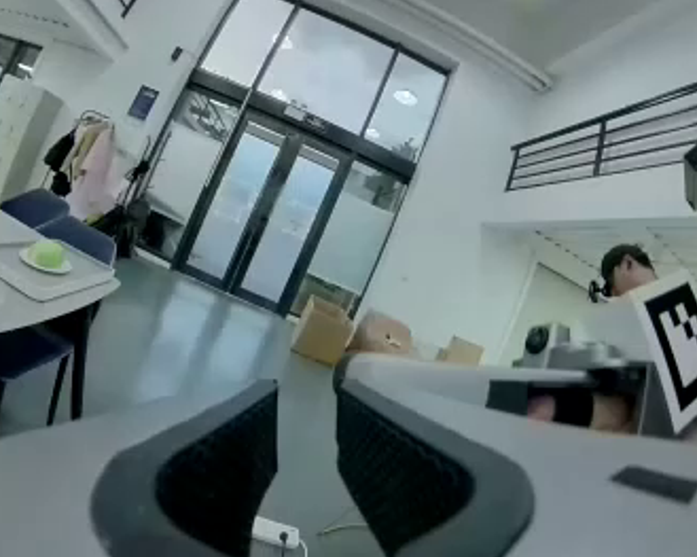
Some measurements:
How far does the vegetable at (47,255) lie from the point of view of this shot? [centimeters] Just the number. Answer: 63.1
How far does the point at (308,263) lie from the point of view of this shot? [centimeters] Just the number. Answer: 419.1
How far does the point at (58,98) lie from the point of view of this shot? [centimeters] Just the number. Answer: 273.1
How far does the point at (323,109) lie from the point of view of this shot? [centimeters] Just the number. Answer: 388.6
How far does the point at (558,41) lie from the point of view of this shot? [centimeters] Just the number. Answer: 330.7
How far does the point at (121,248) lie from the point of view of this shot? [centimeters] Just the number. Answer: 319.7
